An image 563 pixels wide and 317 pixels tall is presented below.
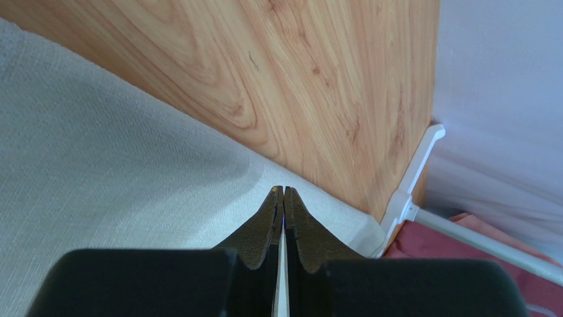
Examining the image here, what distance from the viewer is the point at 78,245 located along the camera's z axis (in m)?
0.121

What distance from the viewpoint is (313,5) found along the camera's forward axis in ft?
0.629

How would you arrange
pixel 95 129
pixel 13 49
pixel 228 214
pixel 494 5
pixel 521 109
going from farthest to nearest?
pixel 521 109 → pixel 494 5 → pixel 228 214 → pixel 95 129 → pixel 13 49

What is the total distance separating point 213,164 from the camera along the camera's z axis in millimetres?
162

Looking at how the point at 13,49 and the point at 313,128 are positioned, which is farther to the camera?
the point at 313,128

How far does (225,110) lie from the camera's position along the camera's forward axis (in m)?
0.162

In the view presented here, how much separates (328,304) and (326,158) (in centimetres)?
24.7

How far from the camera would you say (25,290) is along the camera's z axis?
111 mm

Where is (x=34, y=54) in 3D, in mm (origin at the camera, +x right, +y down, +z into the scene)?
(-73, -31, 91)

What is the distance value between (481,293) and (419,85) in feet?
1.560

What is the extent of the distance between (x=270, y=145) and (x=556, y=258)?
0.939 m

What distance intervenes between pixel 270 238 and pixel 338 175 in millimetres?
236

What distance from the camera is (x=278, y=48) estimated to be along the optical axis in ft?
0.588

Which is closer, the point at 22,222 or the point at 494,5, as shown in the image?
the point at 22,222

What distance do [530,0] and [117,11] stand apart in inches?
17.06

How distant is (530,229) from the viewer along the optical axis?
730mm

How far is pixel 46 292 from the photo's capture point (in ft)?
0.102

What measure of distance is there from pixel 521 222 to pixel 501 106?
40.6 centimetres

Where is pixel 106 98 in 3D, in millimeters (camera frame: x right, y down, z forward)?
(-63, -22, 111)

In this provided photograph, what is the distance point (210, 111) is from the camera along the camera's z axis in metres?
0.154

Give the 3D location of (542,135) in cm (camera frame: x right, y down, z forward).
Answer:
(41.8, -3.6, 48.6)

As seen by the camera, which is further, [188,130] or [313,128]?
[313,128]

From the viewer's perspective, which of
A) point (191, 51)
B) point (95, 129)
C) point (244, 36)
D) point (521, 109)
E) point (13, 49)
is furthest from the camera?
point (521, 109)
